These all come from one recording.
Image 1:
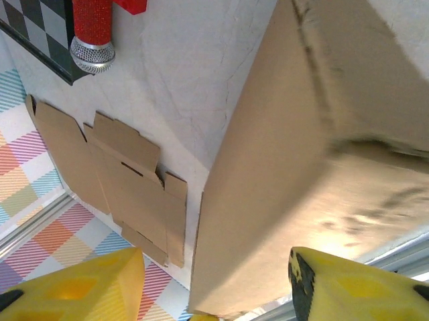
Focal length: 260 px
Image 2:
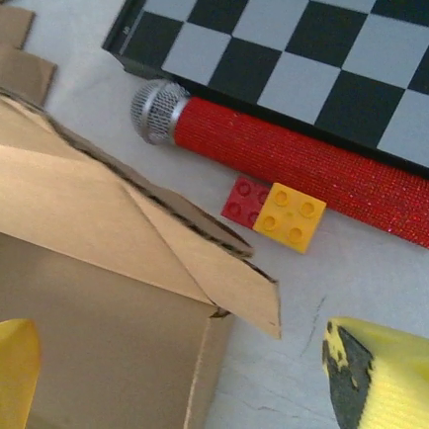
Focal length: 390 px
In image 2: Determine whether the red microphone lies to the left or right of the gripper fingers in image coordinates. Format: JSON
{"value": "right"}
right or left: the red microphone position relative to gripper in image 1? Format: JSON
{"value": "left"}
